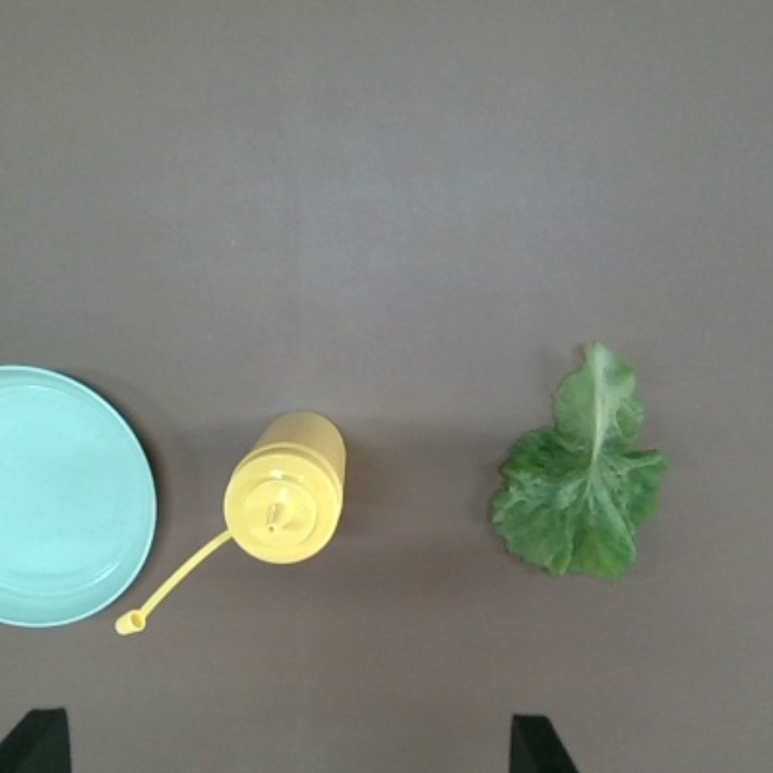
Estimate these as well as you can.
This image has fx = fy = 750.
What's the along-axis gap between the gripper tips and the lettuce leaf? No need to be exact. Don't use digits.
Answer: fifteen inches
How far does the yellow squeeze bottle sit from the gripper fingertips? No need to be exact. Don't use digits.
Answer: nine inches
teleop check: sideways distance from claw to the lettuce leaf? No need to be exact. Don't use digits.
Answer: seven inches to the right
